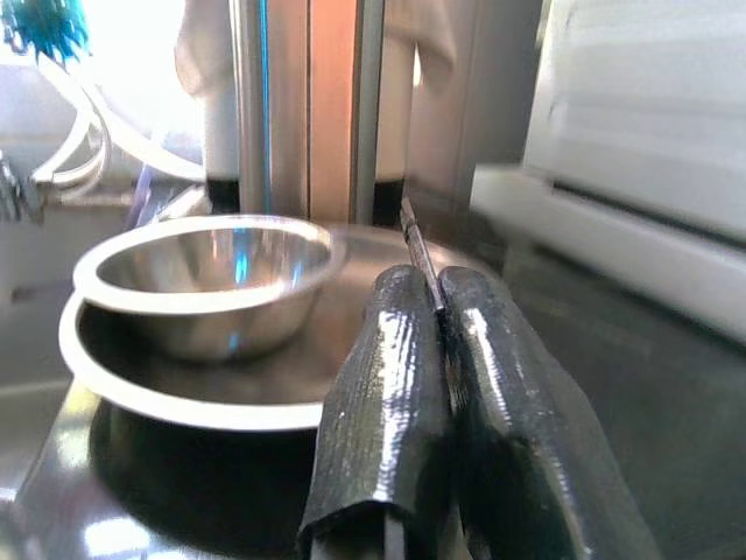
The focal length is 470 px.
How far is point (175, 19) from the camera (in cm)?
38.3
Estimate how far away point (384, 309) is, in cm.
7.4
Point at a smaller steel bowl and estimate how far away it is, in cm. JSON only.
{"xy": [213, 286], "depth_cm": 24.7}
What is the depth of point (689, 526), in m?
0.15
